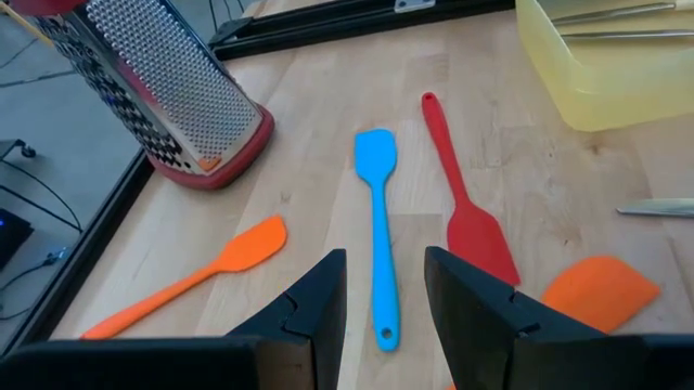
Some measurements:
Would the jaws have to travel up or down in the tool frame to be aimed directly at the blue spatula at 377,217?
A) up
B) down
B) down
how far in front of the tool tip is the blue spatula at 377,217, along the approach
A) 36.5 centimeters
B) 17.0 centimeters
B) 17.0 centimeters
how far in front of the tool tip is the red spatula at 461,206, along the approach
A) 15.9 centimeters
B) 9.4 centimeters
A) 15.9 centimeters
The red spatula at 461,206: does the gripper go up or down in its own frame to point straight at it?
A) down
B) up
A) down
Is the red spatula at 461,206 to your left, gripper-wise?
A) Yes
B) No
B) No
